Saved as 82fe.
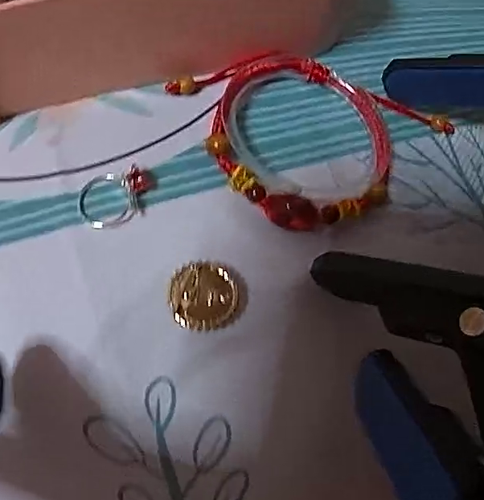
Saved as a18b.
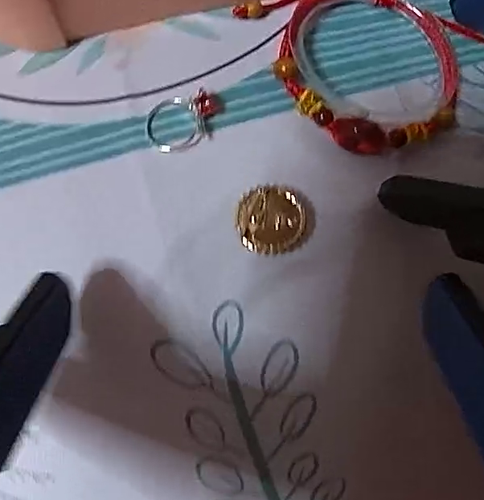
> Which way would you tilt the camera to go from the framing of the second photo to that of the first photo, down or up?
up
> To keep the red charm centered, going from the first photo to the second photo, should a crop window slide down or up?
up
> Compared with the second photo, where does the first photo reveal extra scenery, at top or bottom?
top
